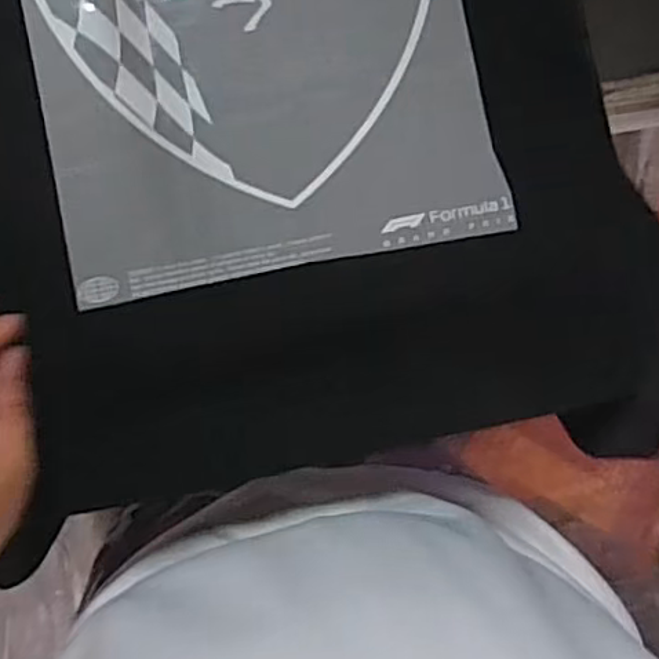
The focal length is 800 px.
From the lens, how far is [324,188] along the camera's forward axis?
1.518 ft

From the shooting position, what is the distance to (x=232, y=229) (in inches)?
18.07

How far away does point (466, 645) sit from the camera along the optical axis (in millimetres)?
293

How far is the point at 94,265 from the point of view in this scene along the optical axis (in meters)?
0.451

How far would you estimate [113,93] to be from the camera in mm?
453

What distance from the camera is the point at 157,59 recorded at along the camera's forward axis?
0.455 metres

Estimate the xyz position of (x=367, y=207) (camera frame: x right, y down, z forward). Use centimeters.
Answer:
(2.2, -7.4, 46.5)

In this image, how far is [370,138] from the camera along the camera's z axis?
1.528 ft

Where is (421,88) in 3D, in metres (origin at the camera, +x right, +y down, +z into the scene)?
(0.054, -0.145, 0.467)

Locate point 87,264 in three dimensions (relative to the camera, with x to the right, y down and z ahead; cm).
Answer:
(-13.9, -3.9, 45.1)

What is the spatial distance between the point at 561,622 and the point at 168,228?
0.945ft

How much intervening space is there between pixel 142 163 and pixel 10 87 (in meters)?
0.155

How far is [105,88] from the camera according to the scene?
45.2 centimetres

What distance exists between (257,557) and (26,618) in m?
0.462

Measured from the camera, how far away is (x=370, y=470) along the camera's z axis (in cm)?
55.2
